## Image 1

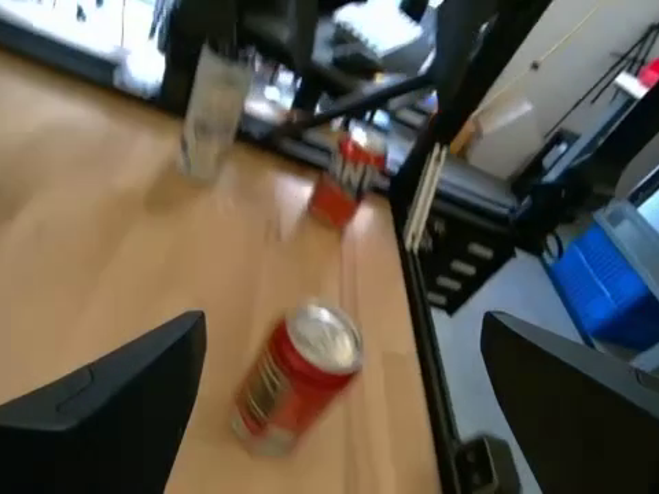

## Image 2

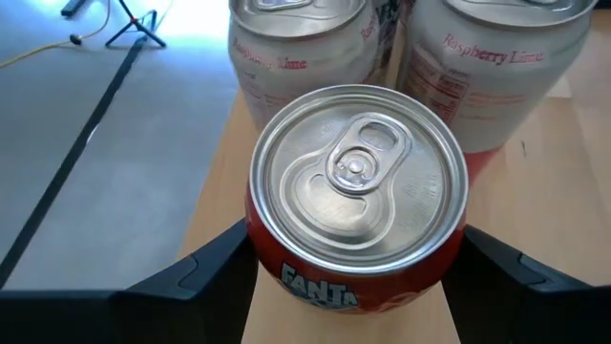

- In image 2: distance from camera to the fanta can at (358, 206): 72 mm
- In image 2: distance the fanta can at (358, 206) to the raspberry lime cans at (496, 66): 78 mm
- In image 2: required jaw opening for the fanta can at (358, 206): 52 mm
